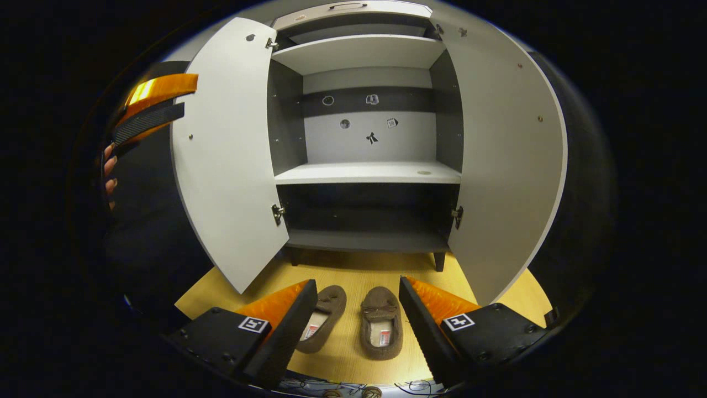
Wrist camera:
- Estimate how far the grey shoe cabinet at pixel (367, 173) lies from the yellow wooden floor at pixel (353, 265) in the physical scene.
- 333 millimetres.
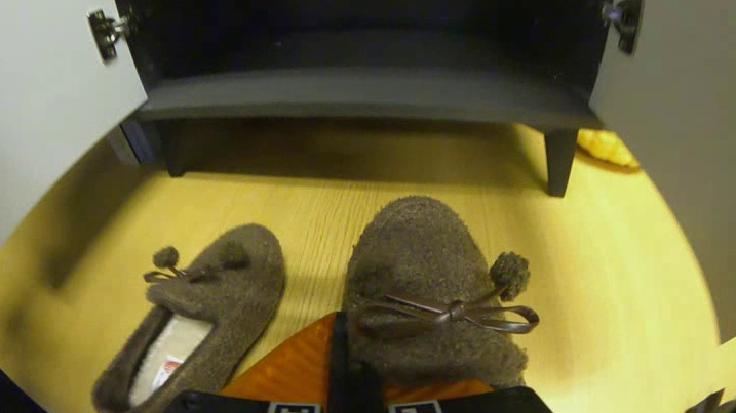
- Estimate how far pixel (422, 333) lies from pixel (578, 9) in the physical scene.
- 330 millimetres.
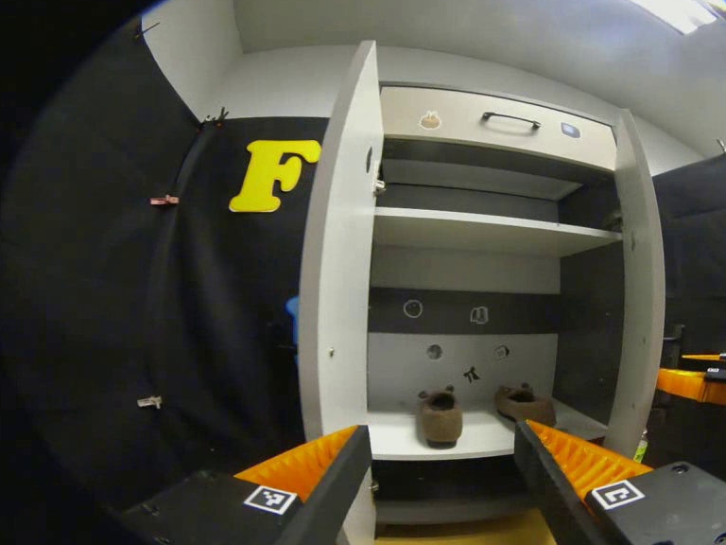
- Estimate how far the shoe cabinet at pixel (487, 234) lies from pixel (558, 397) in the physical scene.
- 524 millimetres.
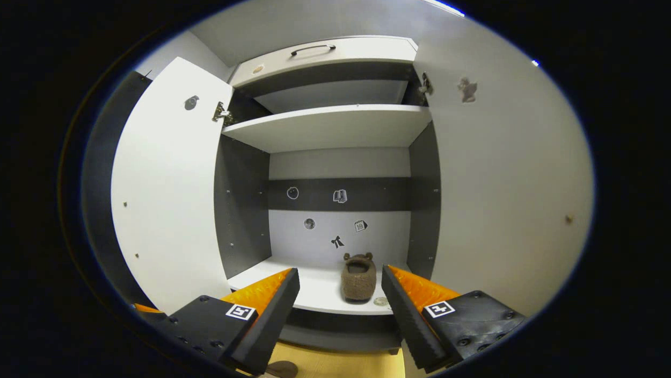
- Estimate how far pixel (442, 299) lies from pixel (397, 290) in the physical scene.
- 35 millimetres.
